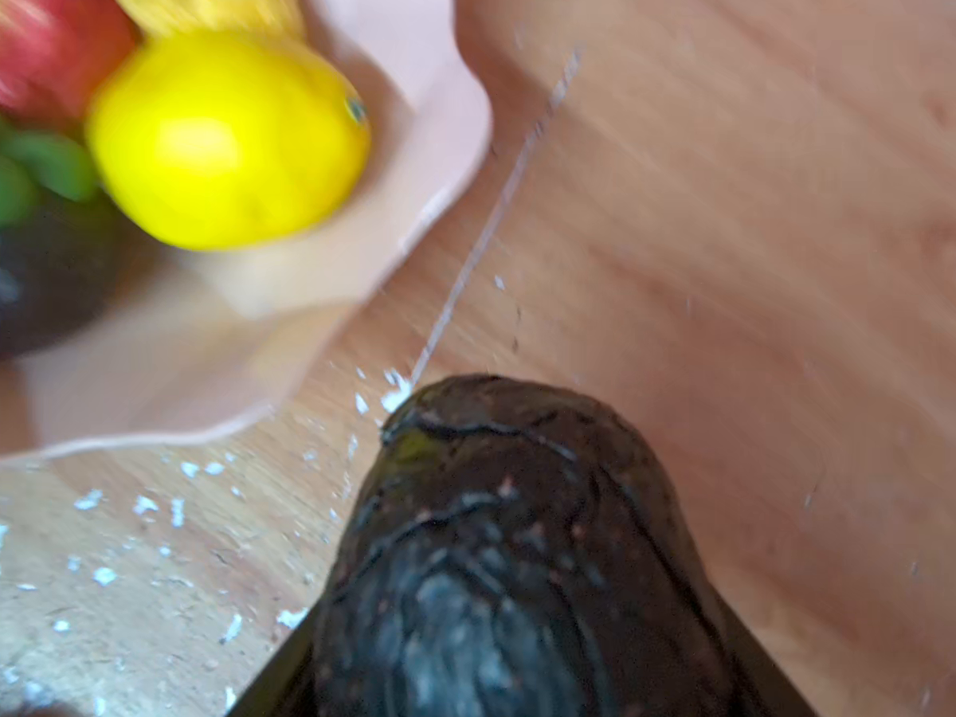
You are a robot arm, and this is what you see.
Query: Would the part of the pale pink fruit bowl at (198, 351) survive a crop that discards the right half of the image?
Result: yes
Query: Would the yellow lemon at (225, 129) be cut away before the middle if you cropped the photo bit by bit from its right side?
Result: no
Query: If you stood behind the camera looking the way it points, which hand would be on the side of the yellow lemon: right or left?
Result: left
